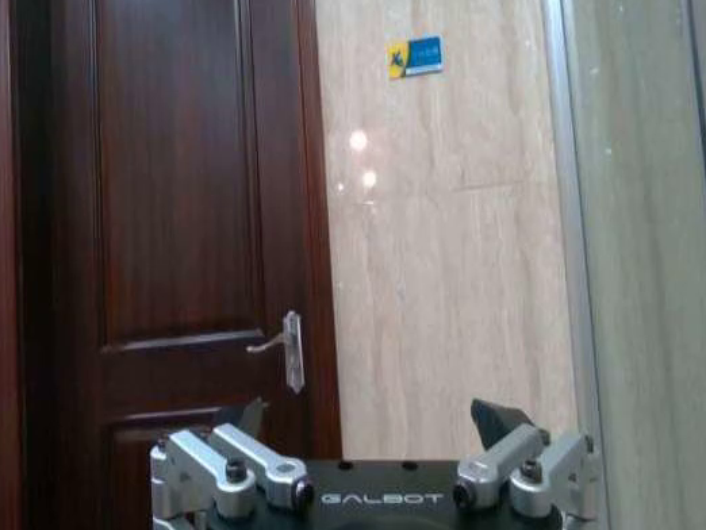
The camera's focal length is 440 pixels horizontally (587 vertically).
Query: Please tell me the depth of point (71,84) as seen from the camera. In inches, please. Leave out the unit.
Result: 43.0
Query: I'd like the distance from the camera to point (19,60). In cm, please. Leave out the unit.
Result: 101.5
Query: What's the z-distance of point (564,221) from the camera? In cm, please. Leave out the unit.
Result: 88.4
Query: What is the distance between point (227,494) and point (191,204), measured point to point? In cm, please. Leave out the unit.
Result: 102.1
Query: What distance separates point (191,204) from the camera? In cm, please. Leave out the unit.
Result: 105.8
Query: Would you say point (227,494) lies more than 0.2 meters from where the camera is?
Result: No.
